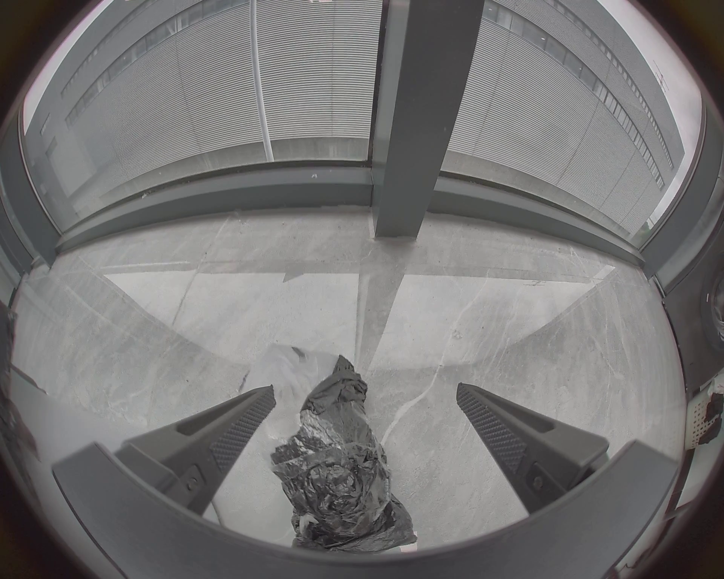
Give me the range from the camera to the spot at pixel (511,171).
0.324 metres.
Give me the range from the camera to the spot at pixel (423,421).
0.158 metres.
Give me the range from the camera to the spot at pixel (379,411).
0.162 metres.
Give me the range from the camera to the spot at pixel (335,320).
0.210 metres.
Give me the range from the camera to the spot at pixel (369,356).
0.191 metres.
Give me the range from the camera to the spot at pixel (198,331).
0.189 metres.
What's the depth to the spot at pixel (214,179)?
0.300 metres.
